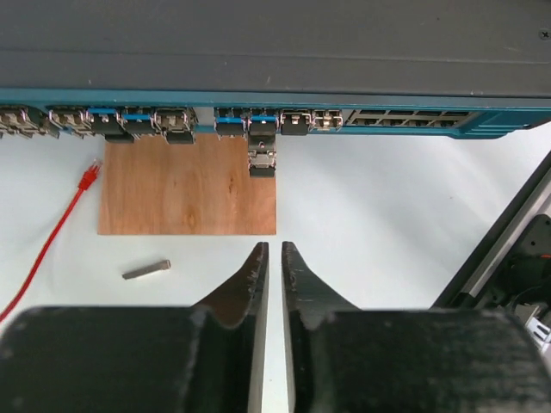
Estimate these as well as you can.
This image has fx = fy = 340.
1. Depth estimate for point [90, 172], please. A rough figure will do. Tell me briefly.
Point [90, 172] sits 0.42 m from the camera.
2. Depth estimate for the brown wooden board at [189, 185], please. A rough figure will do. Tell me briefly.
The brown wooden board at [189, 185] sits 0.43 m from the camera.
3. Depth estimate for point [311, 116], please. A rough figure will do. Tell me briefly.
Point [311, 116] sits 0.15 m from the camera.
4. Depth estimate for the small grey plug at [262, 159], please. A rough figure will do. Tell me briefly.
The small grey plug at [262, 159] sits 0.18 m from the camera.
